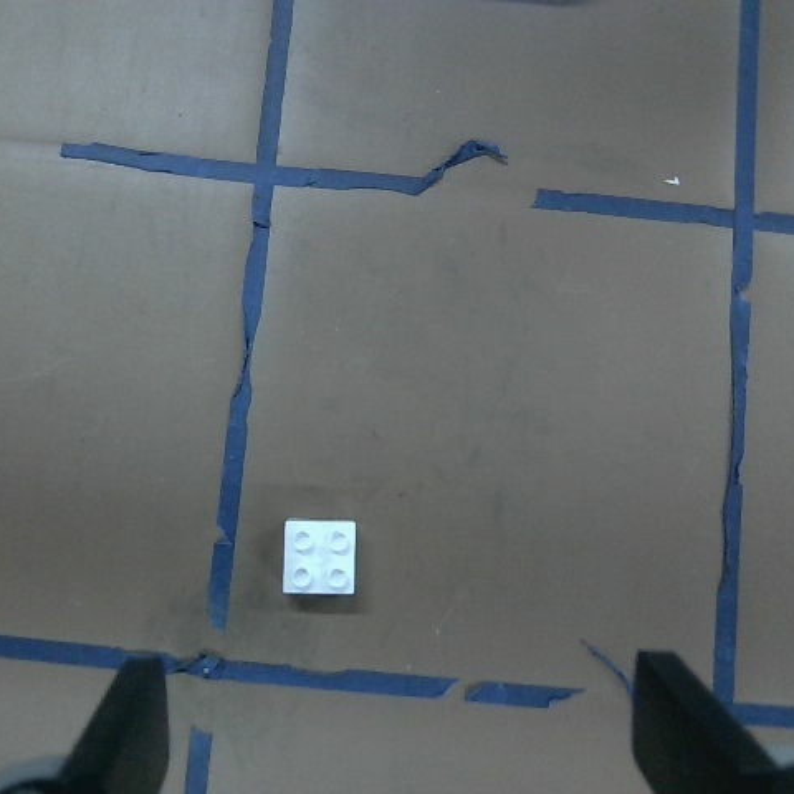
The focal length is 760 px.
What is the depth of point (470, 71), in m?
0.386
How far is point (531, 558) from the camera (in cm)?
36.1
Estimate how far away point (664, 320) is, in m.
0.373
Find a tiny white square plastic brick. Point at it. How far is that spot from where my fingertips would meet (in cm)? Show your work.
Where the fingertips would meet: at (397, 679), depth ~ 16.0 cm
Tiny white square plastic brick: at (320, 546), depth ~ 34.2 cm
Ahead = object depth - fingertip depth = 34.2 - 16.0 = 18.2 cm
Right of the fingertips ~ -2.2 cm
Down from the fingertips ~ 0.9 cm
Distance = sqrt(ahead**2 + right**2 + down**2) = sqrt(18.2**2 + (-2.2)**2 + 0.9**2) = 18.4 cm
